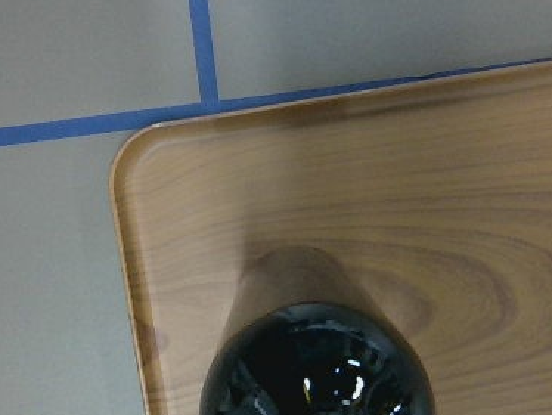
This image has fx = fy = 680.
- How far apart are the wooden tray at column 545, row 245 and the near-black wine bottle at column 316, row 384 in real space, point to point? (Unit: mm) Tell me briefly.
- Approximately 222 mm.
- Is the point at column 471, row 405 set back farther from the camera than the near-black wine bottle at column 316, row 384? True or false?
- true
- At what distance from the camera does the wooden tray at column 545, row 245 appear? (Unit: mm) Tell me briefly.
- 362 mm from the camera.
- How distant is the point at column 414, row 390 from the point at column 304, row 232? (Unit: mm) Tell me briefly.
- Around 180 mm.
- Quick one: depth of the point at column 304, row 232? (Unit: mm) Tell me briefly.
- It's roughly 367 mm from the lens.
